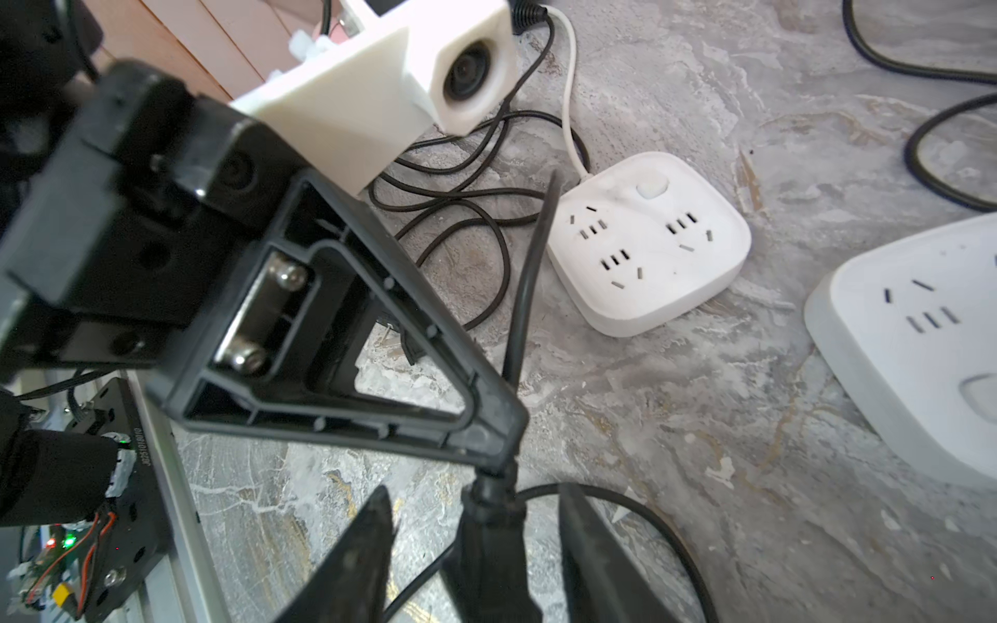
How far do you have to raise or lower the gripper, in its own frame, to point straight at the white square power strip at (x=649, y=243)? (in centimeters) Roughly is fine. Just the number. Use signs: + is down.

-3

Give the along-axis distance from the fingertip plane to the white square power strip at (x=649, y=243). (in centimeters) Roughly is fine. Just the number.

14

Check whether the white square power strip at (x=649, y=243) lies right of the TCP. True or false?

true

